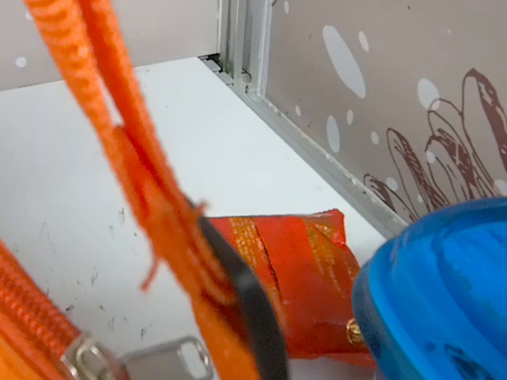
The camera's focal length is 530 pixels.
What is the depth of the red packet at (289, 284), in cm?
27.0
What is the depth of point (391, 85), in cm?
36.9
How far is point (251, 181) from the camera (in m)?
0.36
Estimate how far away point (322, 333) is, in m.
0.24
